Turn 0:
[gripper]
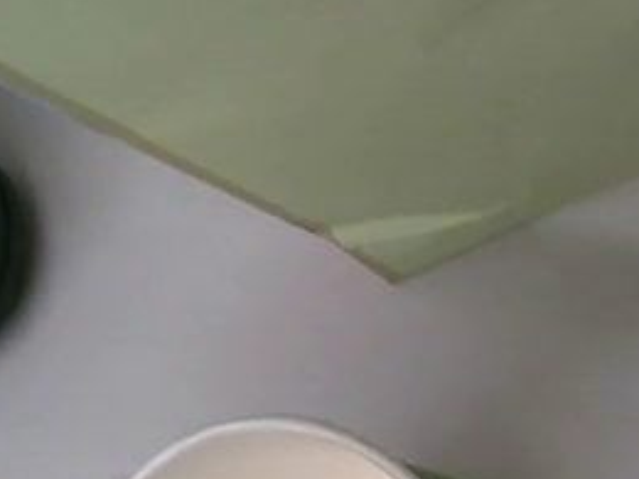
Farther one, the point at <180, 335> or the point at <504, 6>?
point at <180, 335>

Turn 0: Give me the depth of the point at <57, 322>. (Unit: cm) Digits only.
33.5

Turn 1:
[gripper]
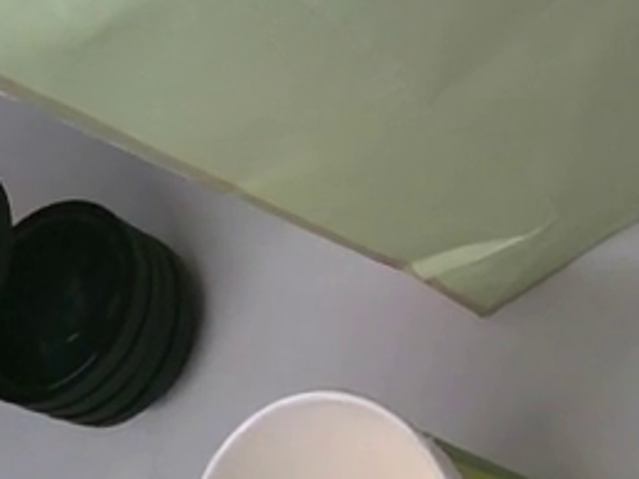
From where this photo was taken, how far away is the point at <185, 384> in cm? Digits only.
42.2

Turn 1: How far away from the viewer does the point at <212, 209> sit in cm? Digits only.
44.2

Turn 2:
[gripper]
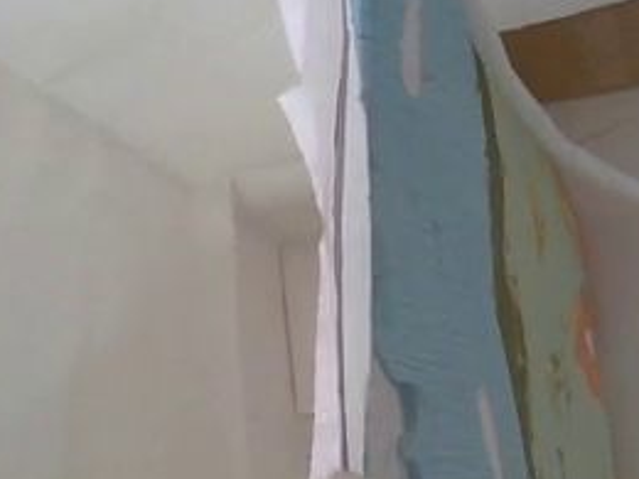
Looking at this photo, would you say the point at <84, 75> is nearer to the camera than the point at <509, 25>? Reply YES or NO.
YES

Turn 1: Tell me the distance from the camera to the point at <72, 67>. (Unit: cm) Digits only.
19.4

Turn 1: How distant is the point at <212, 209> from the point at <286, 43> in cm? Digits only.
24.5

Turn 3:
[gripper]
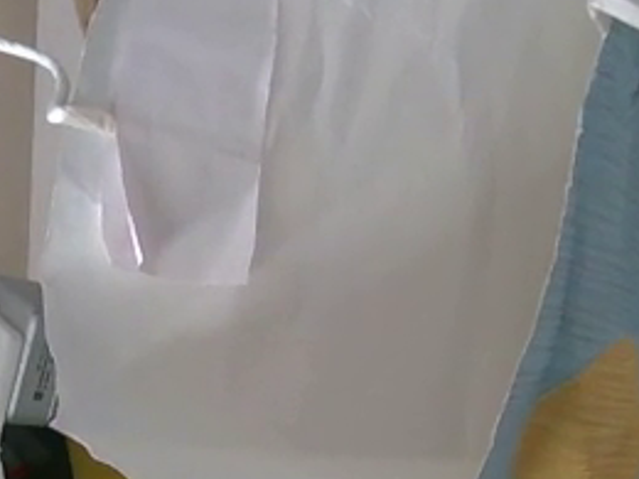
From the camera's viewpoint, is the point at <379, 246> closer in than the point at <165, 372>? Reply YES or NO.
NO

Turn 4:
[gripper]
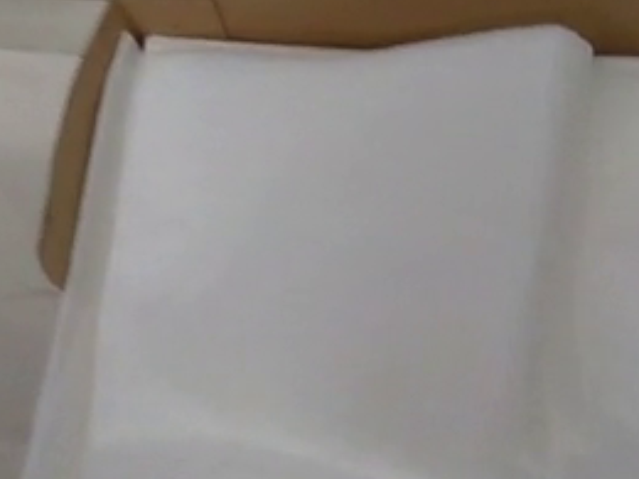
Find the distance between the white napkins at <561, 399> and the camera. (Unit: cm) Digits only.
16.9

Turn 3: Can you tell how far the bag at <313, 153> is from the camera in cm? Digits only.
25.2

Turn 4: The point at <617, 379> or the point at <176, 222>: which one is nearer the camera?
point at <617, 379>

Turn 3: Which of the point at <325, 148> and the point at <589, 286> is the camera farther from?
point at <325, 148>

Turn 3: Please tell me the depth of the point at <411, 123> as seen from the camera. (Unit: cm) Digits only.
27.1

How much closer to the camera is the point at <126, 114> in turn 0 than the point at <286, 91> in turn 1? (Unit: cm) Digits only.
6.1

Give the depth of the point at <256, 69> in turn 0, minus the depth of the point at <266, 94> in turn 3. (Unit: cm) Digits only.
-9.3

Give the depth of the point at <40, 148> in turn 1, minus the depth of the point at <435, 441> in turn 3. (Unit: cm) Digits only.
26.3

